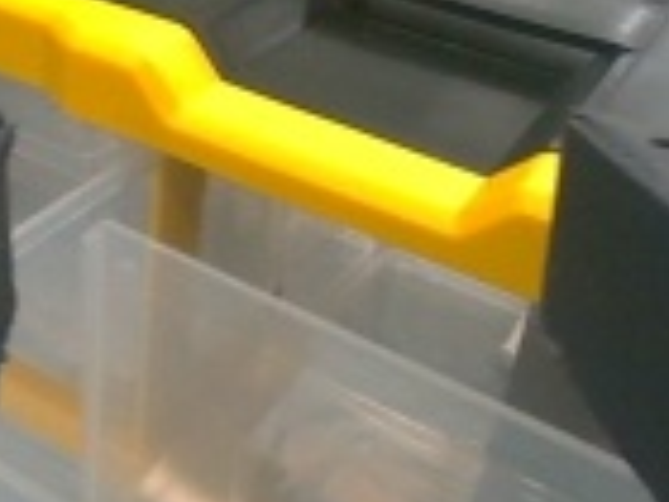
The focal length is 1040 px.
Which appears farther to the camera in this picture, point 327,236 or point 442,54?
point 442,54

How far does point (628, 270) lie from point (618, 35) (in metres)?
0.124

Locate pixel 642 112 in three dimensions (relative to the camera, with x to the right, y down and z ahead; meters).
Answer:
(0.050, -0.023, 0.179)

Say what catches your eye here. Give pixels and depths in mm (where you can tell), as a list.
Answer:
- clear drawer (322, 475)
- organizer (136, 54): 175 mm

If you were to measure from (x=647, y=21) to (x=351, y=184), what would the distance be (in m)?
0.087

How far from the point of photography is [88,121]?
18.6 centimetres

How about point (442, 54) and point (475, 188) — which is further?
point (442, 54)

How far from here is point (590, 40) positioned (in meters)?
0.205

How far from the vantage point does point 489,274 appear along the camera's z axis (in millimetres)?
159

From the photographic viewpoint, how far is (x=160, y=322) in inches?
7.01

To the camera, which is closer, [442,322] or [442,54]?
[442,322]

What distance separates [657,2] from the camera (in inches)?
9.03

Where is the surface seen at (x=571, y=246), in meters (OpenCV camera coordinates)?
(0.023, -0.001, 0.107)

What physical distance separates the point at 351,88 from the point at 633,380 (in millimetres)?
105

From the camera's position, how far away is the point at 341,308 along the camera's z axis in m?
0.180

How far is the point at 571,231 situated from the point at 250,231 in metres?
0.087

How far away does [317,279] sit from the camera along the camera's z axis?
0.588ft

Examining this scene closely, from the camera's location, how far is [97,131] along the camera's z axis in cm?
18.6
